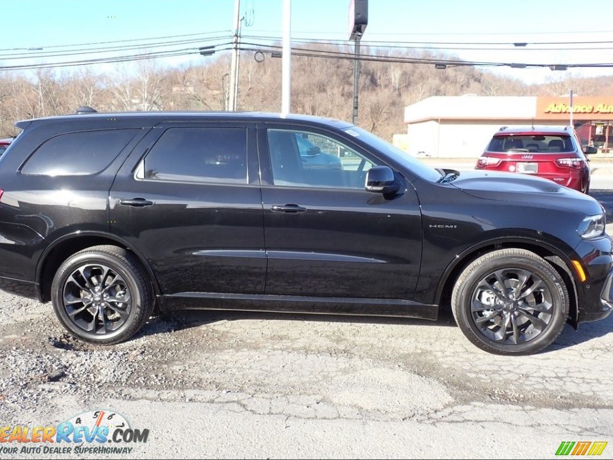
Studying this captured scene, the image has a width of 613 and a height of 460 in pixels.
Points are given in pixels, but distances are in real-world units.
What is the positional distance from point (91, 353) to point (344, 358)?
77.7 inches

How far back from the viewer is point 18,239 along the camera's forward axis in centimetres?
458

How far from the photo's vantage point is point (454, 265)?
428 cm

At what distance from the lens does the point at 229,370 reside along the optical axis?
403cm

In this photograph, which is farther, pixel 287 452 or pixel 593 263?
pixel 593 263

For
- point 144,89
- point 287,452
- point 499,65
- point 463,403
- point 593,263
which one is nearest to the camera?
point 287,452

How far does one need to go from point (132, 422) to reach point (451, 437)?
187cm

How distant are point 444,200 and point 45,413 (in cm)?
310

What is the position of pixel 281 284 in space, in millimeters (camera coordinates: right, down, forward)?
(-195, 431, 4417)

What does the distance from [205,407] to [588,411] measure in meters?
2.38

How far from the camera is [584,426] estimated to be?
10.8 ft

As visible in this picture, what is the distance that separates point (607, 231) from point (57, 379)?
8.48 m

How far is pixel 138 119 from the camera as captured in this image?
182 inches

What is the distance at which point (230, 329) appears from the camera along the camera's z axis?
15.9 feet

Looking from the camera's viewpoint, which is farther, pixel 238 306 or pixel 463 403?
pixel 238 306

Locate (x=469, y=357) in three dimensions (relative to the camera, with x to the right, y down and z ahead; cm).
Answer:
(124, 97, 427)

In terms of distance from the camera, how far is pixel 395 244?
4261 millimetres

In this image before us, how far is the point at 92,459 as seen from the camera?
3010 mm

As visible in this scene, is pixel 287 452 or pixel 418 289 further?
pixel 418 289

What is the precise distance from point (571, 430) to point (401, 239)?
1.69 meters

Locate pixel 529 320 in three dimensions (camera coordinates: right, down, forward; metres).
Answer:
(1.70, 0.69, 4.27)

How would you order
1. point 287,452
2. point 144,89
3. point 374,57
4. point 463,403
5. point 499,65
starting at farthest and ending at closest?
1. point 144,89
2. point 374,57
3. point 499,65
4. point 463,403
5. point 287,452

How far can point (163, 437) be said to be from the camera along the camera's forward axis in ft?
10.4
